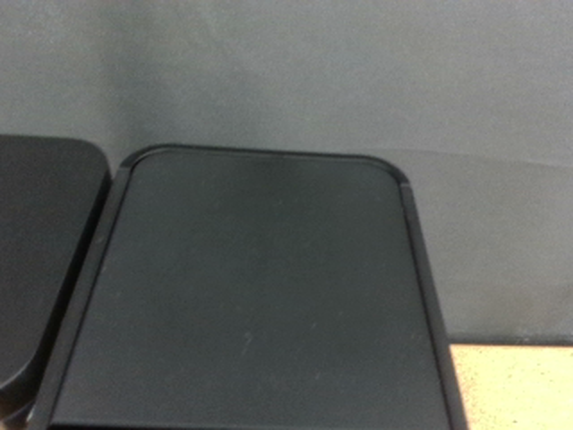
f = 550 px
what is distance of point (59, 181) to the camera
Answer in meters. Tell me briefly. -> About 0.212 metres.
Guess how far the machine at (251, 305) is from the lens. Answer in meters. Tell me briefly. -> About 0.179 metres from the camera.
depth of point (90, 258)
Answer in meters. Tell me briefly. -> Maybe 0.187 metres.
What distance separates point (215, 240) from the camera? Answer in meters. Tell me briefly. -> 0.197 metres.
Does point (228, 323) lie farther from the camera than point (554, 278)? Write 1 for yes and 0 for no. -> 0
